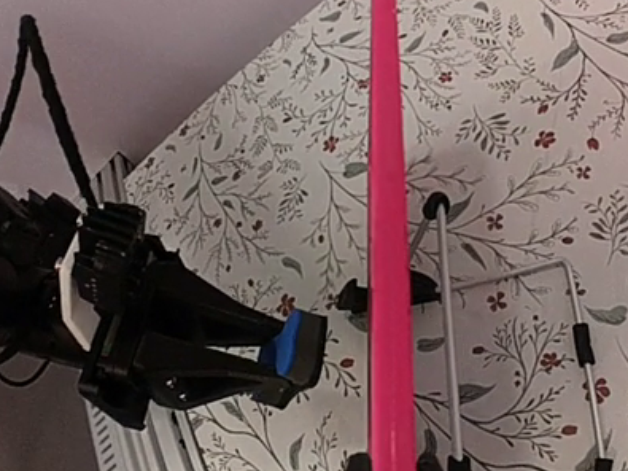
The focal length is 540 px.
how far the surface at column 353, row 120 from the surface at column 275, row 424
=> 28.8 centimetres
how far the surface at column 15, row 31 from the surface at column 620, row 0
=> 68.9 centimetres
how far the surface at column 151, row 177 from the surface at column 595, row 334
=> 54.7 centimetres
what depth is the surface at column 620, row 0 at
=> 40.3 centimetres
